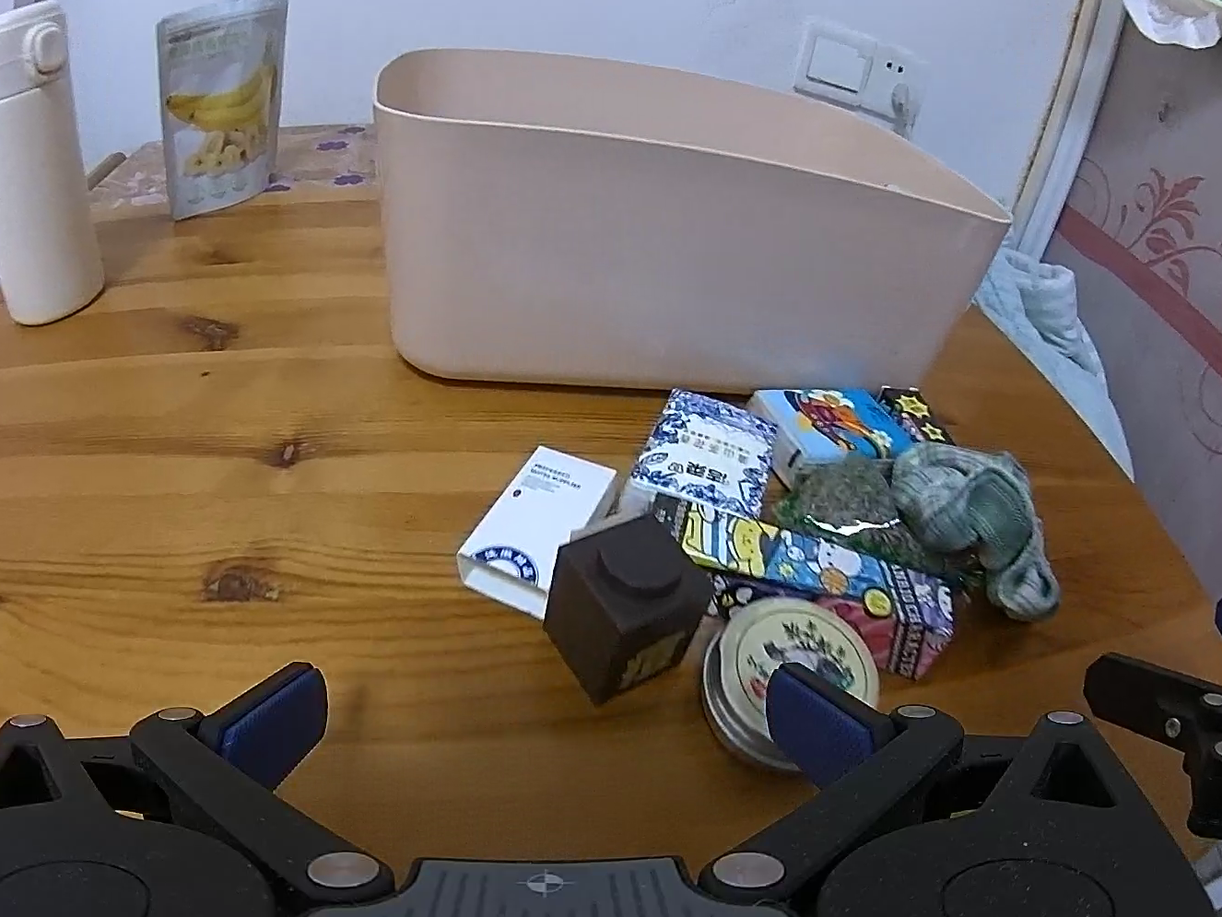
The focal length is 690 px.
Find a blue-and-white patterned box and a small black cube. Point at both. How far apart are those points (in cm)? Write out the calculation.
Blue-and-white patterned box: at (710, 449), depth ~ 24.8 cm
Small black cube: at (628, 599), depth ~ 17.5 cm
Difference across the image ~ 6.0 cm
Depth difference = 24.8 - 17.5 = 7.3 cm
Total distance = sqrt(difference across the image**2 + depth difference**2) = sqrt(6.0**2 + 7.3**2) = 9.4 cm
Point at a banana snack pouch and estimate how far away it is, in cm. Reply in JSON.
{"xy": [223, 50], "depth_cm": 34.5}
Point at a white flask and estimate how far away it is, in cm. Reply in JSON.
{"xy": [43, 241], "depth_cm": 27.4}
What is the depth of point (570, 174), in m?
0.214
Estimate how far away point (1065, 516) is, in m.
0.290
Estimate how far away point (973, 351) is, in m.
0.404
